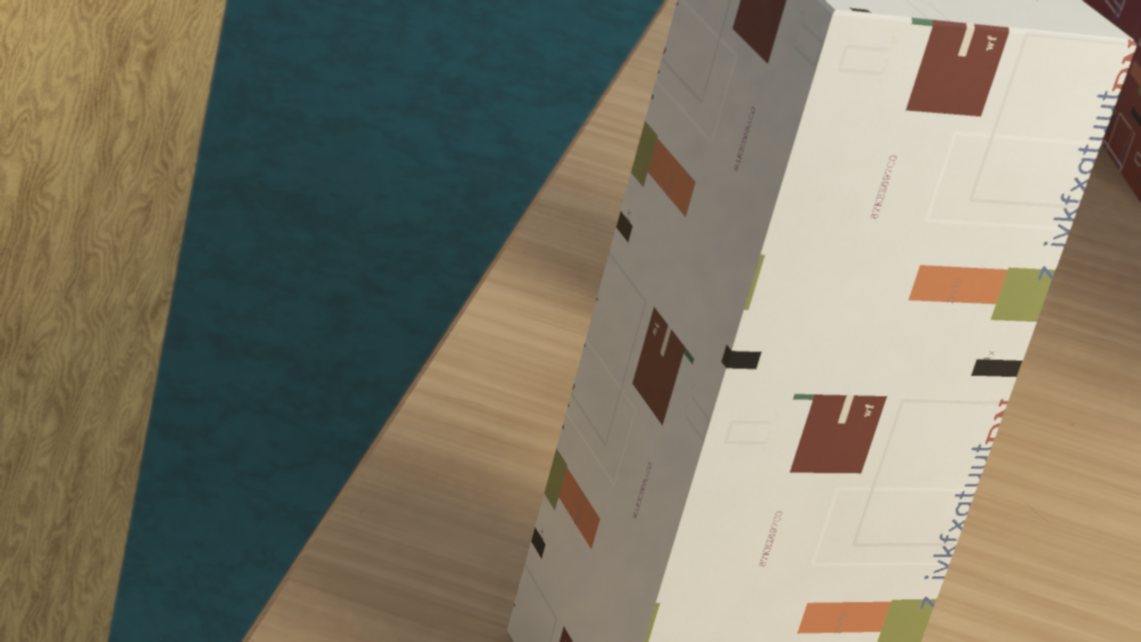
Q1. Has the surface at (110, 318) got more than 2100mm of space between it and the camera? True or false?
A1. false

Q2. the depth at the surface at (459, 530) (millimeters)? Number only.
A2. 671

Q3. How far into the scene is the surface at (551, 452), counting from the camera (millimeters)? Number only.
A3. 721

